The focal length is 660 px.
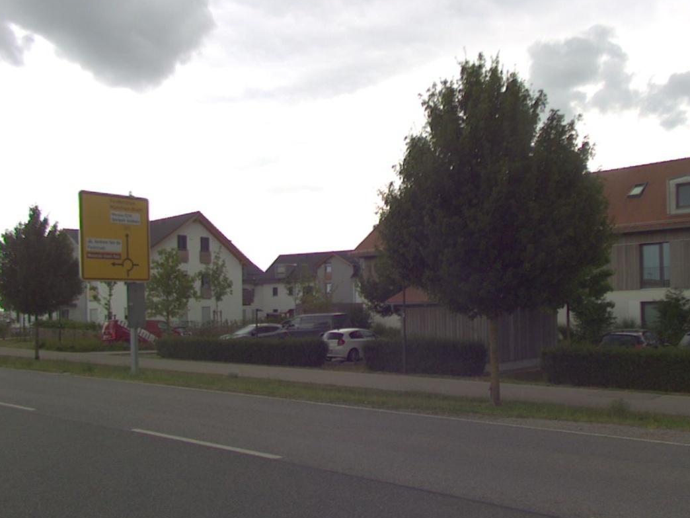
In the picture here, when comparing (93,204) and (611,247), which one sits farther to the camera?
(93,204)

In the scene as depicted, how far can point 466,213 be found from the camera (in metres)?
12.8

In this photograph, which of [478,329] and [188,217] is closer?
[478,329]

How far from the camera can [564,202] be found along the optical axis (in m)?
12.3

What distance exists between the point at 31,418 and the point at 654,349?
50.3 feet

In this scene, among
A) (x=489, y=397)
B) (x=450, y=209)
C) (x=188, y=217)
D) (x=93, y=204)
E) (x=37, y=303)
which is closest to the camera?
(x=450, y=209)

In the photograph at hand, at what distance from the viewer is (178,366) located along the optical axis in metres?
28.9

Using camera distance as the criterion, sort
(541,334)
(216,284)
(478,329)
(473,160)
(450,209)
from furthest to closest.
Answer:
1. (216,284)
2. (541,334)
3. (478,329)
4. (450,209)
5. (473,160)

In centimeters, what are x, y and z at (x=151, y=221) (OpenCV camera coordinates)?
(-661, -122, 2268)

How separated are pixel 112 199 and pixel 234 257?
36.0 meters

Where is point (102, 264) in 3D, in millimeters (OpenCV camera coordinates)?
(-7861, 184, 21448)

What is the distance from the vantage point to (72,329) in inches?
1952

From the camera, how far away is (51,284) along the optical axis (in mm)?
29486

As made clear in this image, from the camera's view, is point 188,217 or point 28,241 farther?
point 188,217

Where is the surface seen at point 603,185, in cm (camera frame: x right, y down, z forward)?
(494, -135, 1272)

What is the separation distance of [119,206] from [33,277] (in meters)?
10.1

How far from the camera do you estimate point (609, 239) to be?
13.8 m

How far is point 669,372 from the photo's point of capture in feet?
56.4

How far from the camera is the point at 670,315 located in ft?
97.2

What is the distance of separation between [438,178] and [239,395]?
602 cm

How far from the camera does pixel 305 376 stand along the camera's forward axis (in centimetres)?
2294

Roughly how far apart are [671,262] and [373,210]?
75.9 feet

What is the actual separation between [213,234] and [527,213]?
4530 cm
